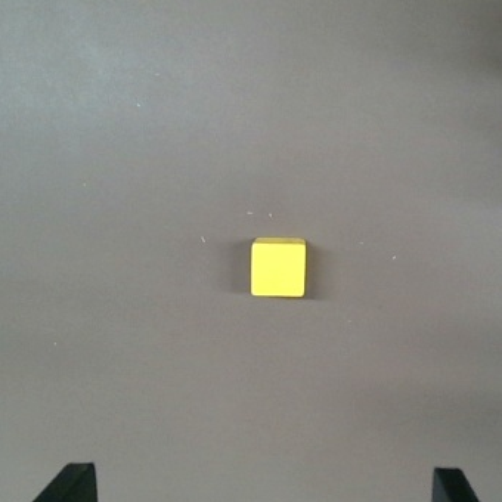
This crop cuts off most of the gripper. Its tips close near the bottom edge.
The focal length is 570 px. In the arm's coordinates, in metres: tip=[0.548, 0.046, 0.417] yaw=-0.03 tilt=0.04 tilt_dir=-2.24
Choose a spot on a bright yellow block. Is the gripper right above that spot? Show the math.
Bright yellow block: pixel (279, 257)
Where the gripper would land: (301, 279)
Offset right in the picture ≈ -0.020 m
Offset up in the picture ≈ 0.020 m
Picture right, in the arm's axes = (cos(yaw), sin(yaw)) = (cos(-0.03), sin(-0.03)) = (1.000, -0.030)
Picture up, in the arm's axes = (-sin(yaw), cos(yaw)) = (0.030, 1.000)
Move = offset right × picture right + offset up × picture up = -0.020 × (1.000, -0.030) + 0.020 × (0.030, 1.000) = (-0.019, 0.021) m
New position = tip + move = (0.548, 0.046) + (-0.019, 0.021) = (0.529, 0.067) m
Length of the move = √((-0.019)² + 0.021²) = 0.028 m
Lined up (within 0.02 m)? 0.028 ≥ 0.02, so no
